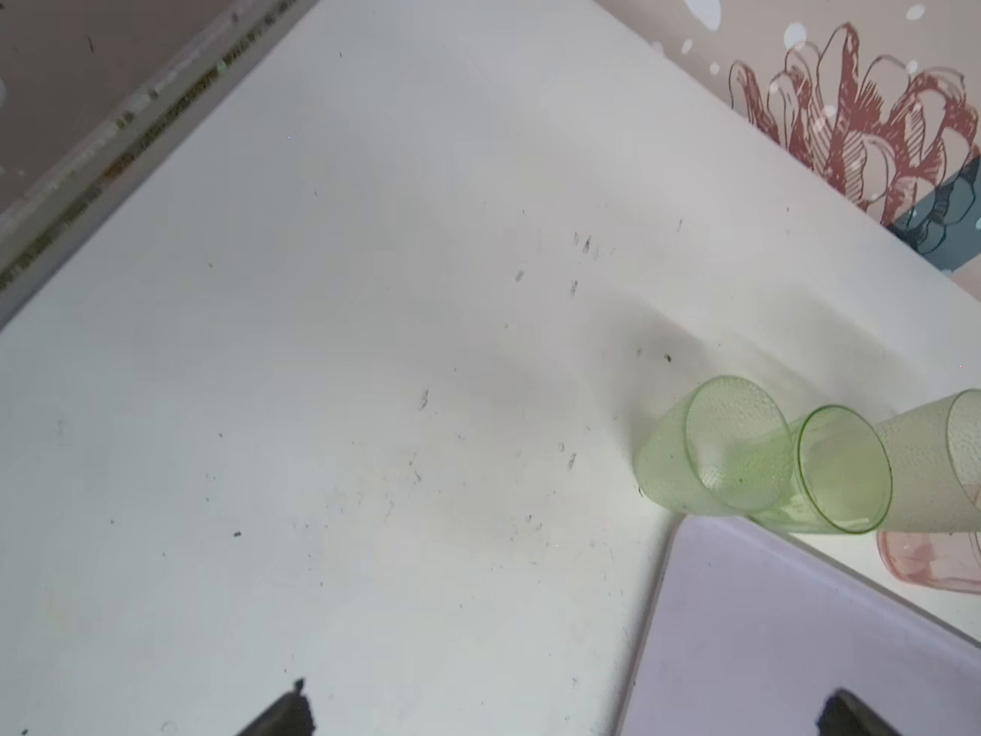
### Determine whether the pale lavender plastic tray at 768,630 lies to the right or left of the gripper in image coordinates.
right

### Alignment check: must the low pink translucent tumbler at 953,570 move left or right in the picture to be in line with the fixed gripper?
left

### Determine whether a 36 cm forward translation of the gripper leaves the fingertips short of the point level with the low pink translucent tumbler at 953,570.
No

